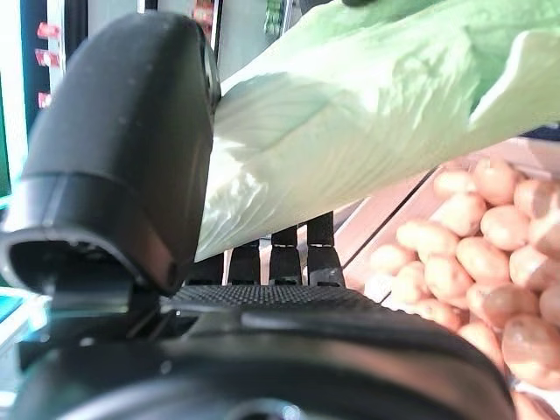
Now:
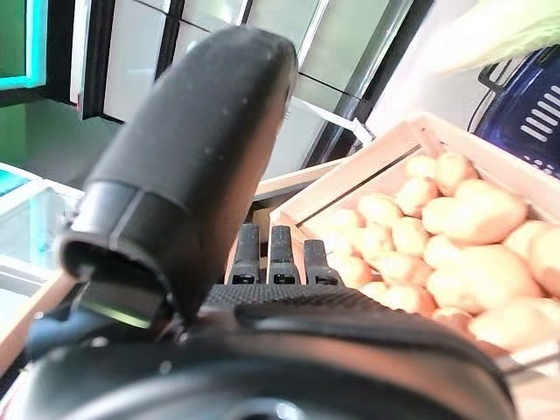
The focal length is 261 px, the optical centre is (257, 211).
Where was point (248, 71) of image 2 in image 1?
moved
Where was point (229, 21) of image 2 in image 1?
hidden
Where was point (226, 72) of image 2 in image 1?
moved
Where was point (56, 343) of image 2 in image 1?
on the gripper
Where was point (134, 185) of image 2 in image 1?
moved
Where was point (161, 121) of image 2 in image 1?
moved
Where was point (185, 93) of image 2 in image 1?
moved
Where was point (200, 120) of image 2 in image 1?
moved
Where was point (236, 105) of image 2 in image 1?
moved
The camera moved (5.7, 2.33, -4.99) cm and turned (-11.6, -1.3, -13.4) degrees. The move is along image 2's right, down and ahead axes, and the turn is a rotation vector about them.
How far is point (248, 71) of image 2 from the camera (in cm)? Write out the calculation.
In image 1: it moved, so can't triangulate
Depth ≈ 6.9 cm
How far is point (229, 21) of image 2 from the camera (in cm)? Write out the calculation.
In image 1: hidden, so can't triangulate
Depth ≈ 175.3 cm
